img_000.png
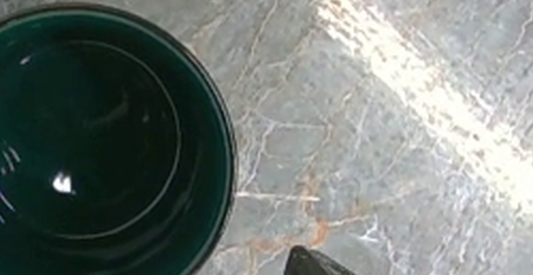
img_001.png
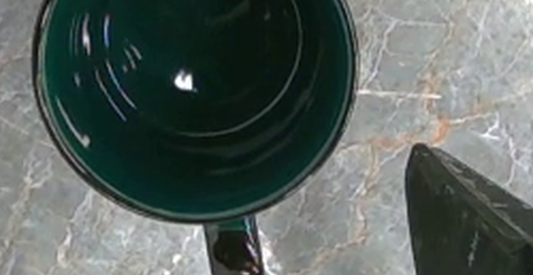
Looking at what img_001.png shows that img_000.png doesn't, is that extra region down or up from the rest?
down

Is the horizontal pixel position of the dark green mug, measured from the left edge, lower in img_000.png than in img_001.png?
yes

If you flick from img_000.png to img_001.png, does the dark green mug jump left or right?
right

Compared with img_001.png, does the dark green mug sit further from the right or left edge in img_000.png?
right

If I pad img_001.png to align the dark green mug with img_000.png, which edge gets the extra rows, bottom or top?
top

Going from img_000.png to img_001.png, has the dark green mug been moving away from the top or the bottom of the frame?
the bottom

